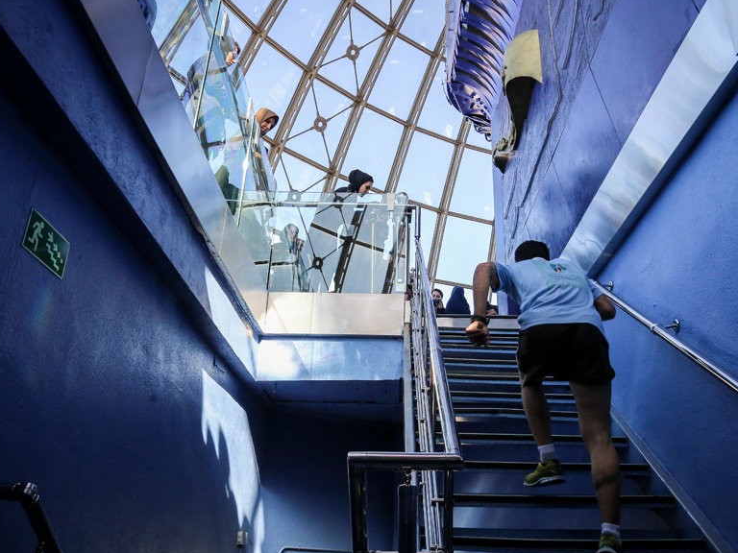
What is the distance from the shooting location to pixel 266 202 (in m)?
5.99

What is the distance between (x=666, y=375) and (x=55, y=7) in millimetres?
3254

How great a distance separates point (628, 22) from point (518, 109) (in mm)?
3237

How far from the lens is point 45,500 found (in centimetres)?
245

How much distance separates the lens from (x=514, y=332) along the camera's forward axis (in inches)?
208

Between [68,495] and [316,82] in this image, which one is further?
[316,82]

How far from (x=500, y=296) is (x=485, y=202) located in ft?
24.4

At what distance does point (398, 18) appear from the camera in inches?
562

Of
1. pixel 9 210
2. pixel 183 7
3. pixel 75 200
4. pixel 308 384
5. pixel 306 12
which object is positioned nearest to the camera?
pixel 9 210

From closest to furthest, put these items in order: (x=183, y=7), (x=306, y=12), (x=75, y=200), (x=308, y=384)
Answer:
1. (x=75, y=200)
2. (x=183, y=7)
3. (x=308, y=384)
4. (x=306, y=12)

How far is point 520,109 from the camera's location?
7059 mm

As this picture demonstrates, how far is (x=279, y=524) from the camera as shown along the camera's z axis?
20.8ft

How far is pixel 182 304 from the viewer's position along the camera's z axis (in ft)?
13.6

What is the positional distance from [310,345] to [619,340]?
9.55 feet

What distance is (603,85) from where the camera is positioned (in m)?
4.31

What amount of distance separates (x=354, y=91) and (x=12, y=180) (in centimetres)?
1299

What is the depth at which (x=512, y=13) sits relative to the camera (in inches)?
317

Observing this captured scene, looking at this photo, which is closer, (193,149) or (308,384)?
(193,149)

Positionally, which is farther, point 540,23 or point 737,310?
point 540,23

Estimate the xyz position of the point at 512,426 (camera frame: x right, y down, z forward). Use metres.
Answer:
(0.97, 1.01, 4.09)

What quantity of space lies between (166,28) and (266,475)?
454 centimetres

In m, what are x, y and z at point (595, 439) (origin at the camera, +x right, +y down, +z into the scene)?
(0.90, 0.64, 2.39)

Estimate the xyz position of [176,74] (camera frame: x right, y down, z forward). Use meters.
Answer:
(-1.16, -1.22, 3.80)
